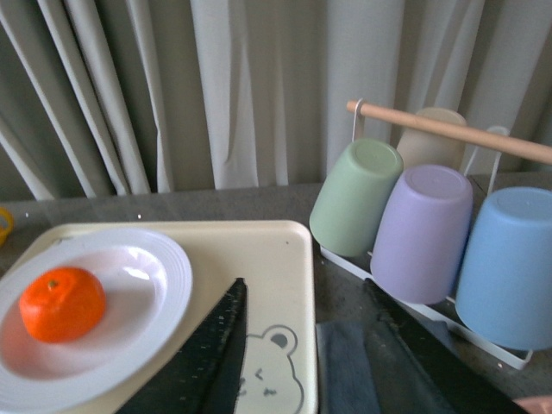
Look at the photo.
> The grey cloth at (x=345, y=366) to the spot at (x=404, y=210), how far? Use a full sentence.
The direct distance between the grey cloth at (x=345, y=366) and the spot at (x=404, y=210) works out to 14.5cm.
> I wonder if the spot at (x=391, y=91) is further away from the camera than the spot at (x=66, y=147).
Nope.
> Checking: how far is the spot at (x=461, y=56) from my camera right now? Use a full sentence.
Seen from the camera, the spot at (x=461, y=56) lies at a depth of 41.6cm.
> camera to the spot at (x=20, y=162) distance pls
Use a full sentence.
The z-distance from the camera to the spot at (x=20, y=162) is 52.1cm.
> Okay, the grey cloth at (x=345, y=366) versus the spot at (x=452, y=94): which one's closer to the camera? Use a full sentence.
Looking at the grey cloth at (x=345, y=366) and the spot at (x=452, y=94), what sits nearer the lens is the grey cloth at (x=345, y=366).
